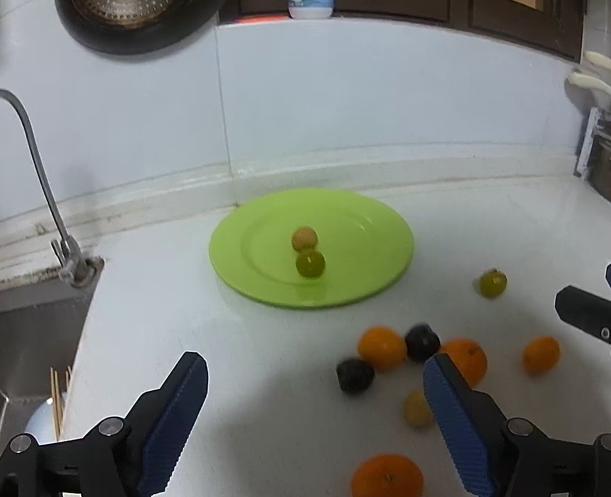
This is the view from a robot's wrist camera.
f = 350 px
> Verify: the surface at (330, 295) has smaller depth from the camera than the surface at (456, 253). Return a boolean.
True
> Tell which is farther away: the surface at (149, 131) or the surface at (263, 318).
The surface at (149, 131).
> Not the pixel distance, the real one: how far is the surface at (263, 318) from the surface at (149, 131)? No need to be exact.
11 inches.
> How much distance separates the camera from the surface at (174, 258)? No need to be exact.
15 inches.
